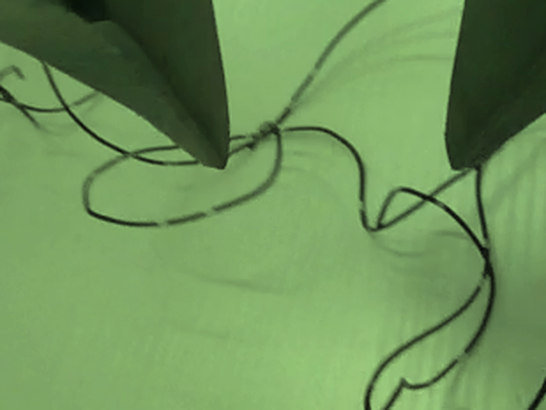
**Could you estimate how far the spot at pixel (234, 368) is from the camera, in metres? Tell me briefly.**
0.205 meters.

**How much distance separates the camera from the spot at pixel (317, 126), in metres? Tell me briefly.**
0.227 meters, roughly.

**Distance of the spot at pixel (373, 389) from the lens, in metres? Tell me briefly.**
The depth is 0.182 meters.

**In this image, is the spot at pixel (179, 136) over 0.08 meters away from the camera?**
Yes.

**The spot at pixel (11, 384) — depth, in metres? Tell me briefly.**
I'd estimate 0.246 meters.

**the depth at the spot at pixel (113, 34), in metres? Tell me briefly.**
Depth: 0.079 meters.

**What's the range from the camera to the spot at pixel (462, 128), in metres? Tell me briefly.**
It's roughly 0.131 meters from the lens.

